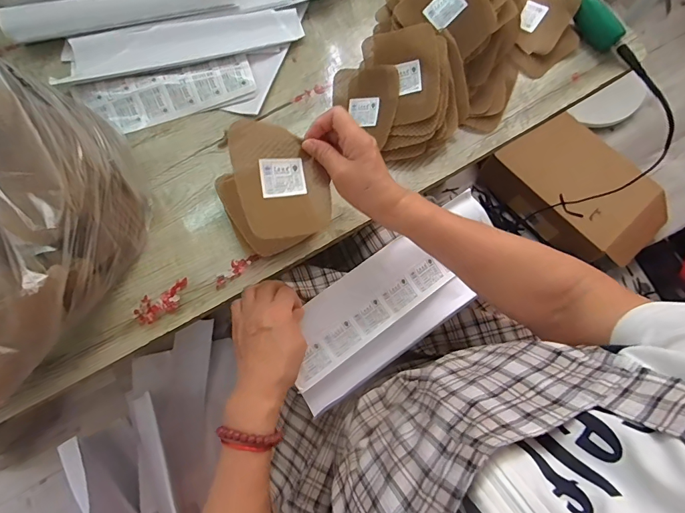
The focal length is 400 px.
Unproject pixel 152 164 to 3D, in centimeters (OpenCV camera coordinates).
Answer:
(-26.6, -12.9, 56.4)

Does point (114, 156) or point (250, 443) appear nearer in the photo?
point (250, 443)

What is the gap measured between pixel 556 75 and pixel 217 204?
53.2 centimetres

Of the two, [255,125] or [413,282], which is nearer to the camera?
[255,125]

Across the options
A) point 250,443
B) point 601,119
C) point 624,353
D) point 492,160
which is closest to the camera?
point 624,353

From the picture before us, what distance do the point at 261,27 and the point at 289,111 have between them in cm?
15.2

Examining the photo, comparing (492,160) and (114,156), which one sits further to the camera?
(492,160)

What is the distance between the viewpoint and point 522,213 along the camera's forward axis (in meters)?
1.064

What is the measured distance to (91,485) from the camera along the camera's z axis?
32.66 inches

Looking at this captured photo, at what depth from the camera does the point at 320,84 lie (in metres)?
0.599

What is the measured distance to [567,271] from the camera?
0.371 meters

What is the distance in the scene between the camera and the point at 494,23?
0.514 m

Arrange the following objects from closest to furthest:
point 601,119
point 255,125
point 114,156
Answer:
point 255,125 < point 114,156 < point 601,119

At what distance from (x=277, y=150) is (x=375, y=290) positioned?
0.205 meters

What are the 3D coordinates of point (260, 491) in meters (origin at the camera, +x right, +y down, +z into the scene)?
(-0.075, 0.216, 0.366)

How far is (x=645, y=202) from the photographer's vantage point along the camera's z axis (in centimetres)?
100.6

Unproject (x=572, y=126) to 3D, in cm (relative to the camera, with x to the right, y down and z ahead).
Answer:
(63.5, -35.8, 108.1)

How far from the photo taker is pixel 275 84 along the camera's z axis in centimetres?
59.8

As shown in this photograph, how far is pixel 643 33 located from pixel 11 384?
1750 millimetres

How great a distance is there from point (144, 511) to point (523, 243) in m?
0.965

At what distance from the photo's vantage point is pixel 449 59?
527 mm

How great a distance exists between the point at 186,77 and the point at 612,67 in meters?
0.636

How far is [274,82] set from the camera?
598mm
